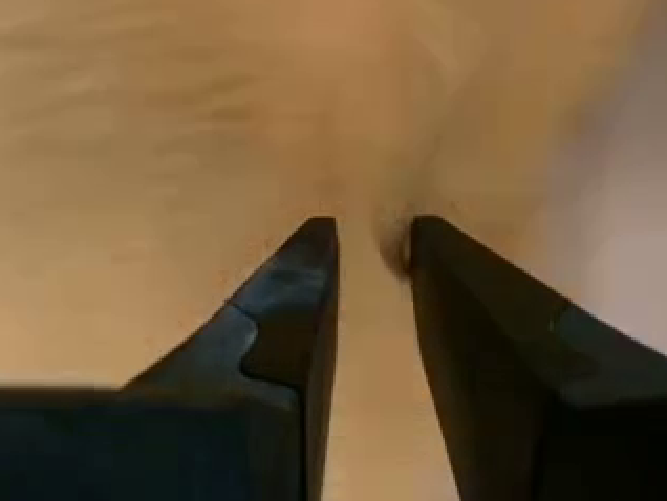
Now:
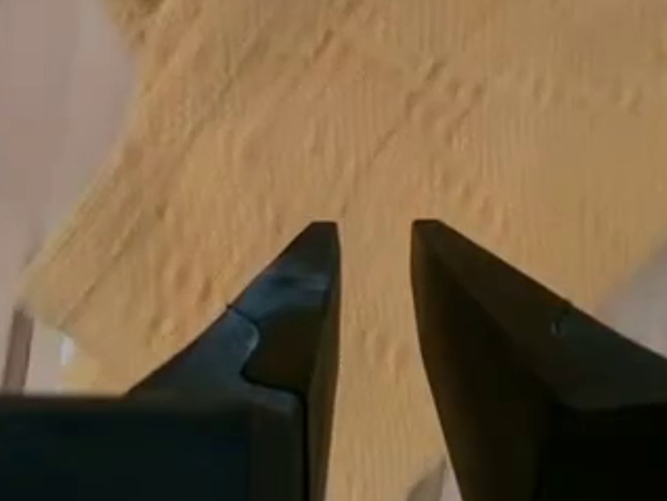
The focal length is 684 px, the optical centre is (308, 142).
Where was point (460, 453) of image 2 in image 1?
on the gripper
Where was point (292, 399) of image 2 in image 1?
on the gripper
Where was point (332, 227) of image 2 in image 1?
on the gripper
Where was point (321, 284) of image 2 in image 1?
on the gripper
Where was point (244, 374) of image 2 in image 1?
on the gripper
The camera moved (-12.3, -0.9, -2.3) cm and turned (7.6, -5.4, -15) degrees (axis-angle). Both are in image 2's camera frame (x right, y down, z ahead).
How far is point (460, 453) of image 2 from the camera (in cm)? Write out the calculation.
In image 1: it moves with the camera, so can't triangulate
Depth ≈ 8.5 cm
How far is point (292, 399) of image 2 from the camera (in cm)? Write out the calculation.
In image 1: it moves with the camera, so can't triangulate
Depth ≈ 5.7 cm
